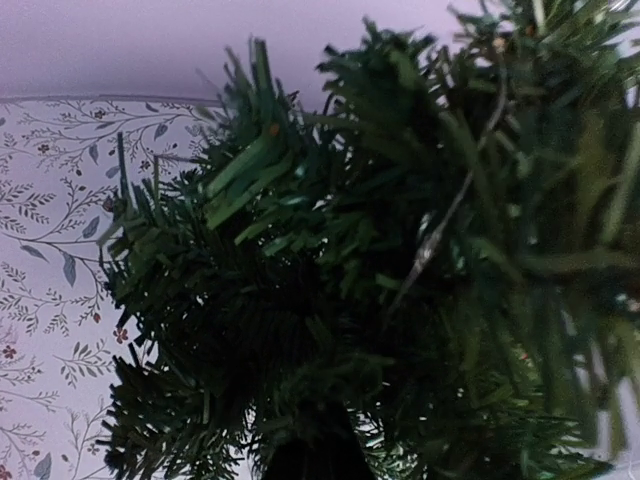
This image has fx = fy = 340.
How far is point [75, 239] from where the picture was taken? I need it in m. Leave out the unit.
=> 0.313
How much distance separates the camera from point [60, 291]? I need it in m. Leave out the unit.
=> 0.284
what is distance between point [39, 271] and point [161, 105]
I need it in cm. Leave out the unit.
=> 28.7
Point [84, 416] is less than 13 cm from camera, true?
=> No.
